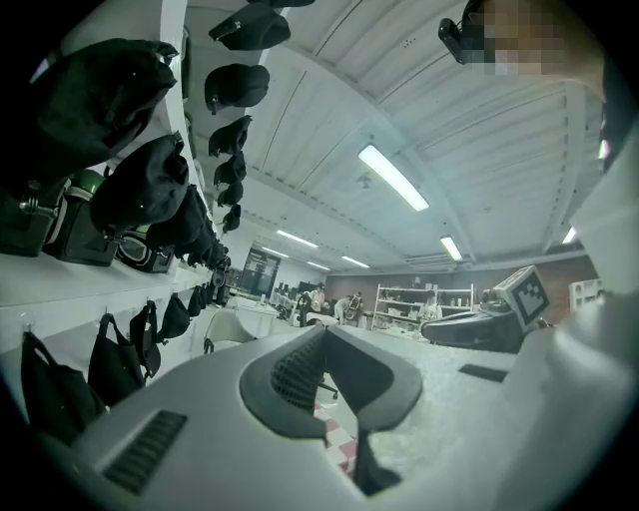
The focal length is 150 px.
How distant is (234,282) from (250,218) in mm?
2031

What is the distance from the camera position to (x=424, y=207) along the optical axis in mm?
1666

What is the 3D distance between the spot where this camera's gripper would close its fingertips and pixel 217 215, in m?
1.657

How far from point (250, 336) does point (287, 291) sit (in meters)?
3.296

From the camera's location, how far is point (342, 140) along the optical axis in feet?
4.825

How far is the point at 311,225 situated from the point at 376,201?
1773mm

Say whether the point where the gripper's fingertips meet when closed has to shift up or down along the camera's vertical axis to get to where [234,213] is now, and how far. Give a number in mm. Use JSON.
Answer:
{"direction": "up", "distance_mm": 418}

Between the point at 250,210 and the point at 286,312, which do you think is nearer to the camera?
the point at 250,210

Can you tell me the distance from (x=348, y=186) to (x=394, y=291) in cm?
366.2

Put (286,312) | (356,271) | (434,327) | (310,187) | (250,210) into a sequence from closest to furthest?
(434,327) < (310,187) < (250,210) < (286,312) < (356,271)

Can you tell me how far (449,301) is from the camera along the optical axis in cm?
292.3

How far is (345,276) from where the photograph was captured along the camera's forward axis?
511.2cm

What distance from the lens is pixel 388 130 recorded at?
110.5 cm

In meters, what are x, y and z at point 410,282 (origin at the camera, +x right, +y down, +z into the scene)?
(2.745, 0.932, 4.134)

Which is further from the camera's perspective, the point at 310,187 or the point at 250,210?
the point at 250,210

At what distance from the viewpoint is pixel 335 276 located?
512.8 cm

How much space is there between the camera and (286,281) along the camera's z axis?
452.8 cm

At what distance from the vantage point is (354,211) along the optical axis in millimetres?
2784

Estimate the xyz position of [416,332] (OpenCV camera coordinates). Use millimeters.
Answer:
(1434, 1204, 1863)

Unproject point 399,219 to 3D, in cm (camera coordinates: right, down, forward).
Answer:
(149.8, -63.3, 262.0)

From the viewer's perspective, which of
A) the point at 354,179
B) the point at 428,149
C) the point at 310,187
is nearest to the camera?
the point at 428,149

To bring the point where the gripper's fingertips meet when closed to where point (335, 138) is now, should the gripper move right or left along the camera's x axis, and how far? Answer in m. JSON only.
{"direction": "right", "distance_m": 0.167}

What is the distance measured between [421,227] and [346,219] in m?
1.538

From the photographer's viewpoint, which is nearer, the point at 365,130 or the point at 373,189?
the point at 365,130

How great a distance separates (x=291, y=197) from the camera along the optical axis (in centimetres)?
250.6

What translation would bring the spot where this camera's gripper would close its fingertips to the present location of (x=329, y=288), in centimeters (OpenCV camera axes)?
(31.5, 121.1, 498.3)

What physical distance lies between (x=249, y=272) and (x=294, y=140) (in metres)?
3.831
